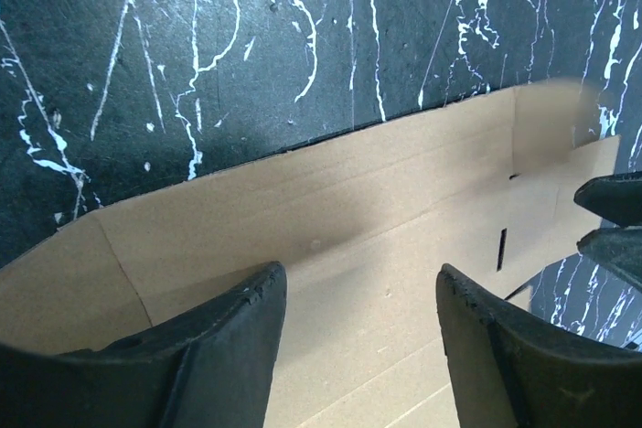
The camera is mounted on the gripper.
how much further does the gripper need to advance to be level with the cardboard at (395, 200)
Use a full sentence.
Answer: For the fingertips to be even with the cardboard, the arm must advance 35 mm.
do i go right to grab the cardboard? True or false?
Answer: true
